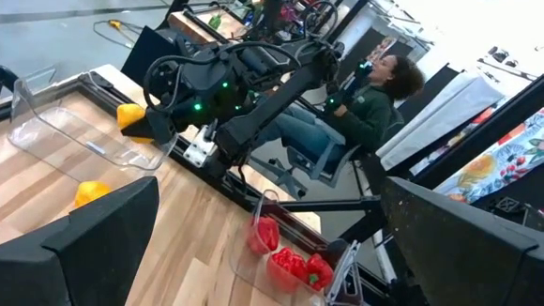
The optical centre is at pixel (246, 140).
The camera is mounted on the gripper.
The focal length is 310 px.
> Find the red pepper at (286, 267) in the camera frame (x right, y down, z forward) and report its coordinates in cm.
(7.8, 24.3, 57.7)
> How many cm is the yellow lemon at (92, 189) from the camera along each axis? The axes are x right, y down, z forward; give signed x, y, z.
(-24.2, 7.8, 47.8)
